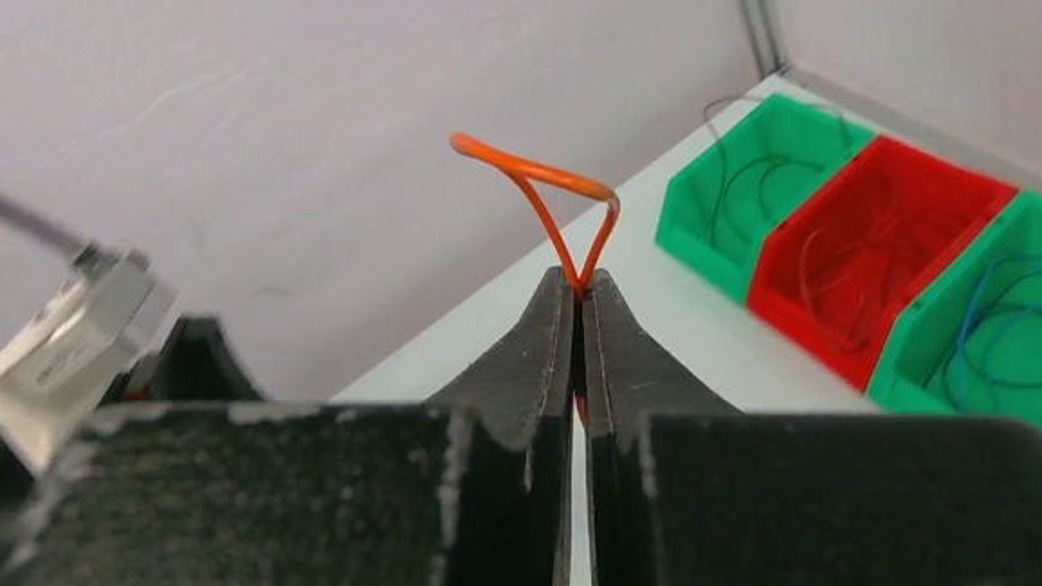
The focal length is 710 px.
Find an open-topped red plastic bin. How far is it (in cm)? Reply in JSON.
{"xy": [871, 238], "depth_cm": 60.0}
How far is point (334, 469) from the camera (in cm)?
3.2
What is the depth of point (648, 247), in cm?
70.6
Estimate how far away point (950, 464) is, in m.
0.032
